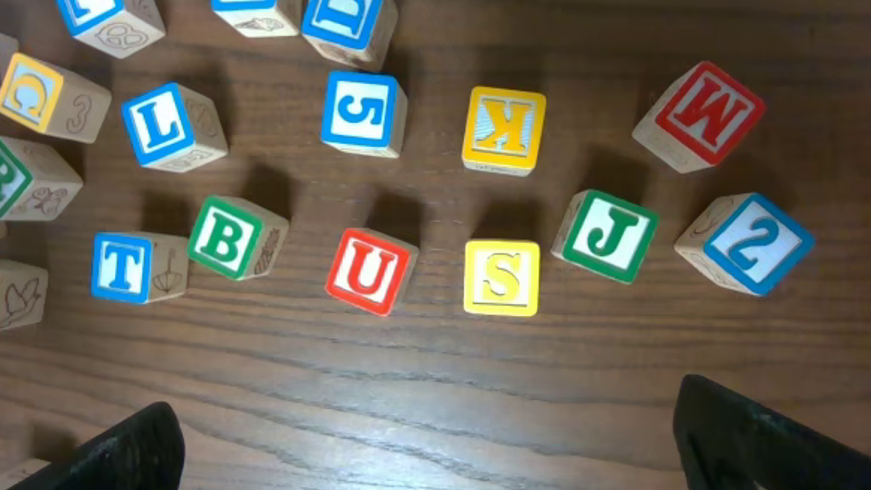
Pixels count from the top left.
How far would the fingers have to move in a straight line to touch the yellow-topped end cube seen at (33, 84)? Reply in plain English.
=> Around 24.8 centimeters to the yellow-topped end cube seen at (33, 84).
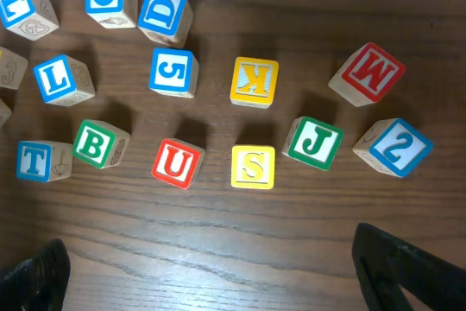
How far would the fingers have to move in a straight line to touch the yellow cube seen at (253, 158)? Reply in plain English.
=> Around 11.4 centimeters to the yellow cube seen at (253, 158).
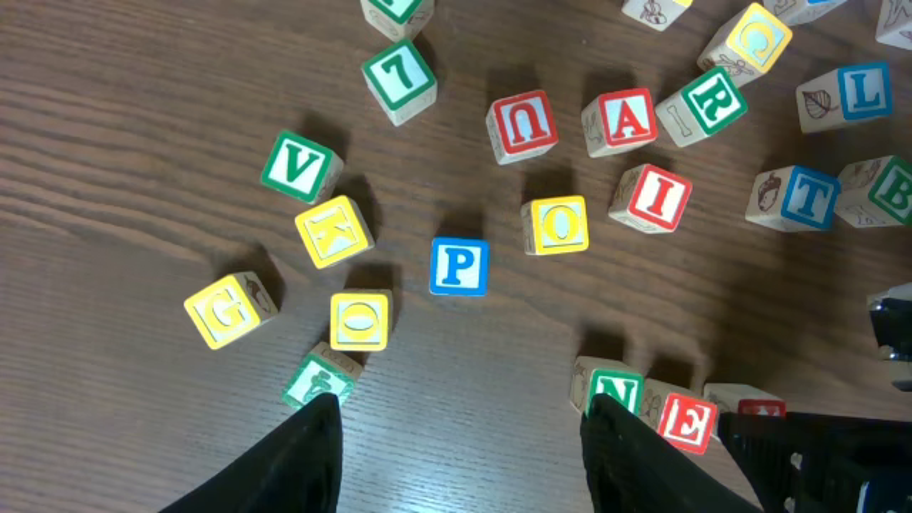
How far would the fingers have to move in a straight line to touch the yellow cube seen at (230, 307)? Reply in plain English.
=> Around 18.6 centimeters to the yellow cube seen at (230, 307).
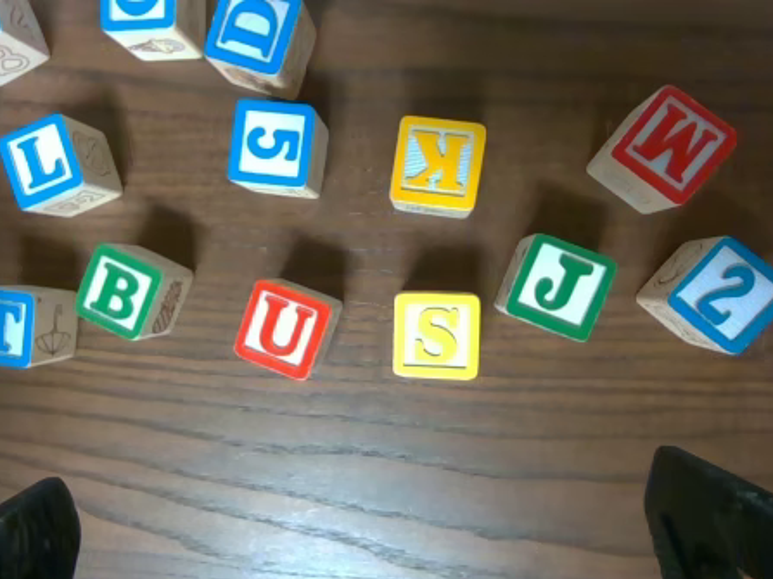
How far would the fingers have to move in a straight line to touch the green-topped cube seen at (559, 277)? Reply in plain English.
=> Around 13.0 centimeters to the green-topped cube seen at (559, 277).
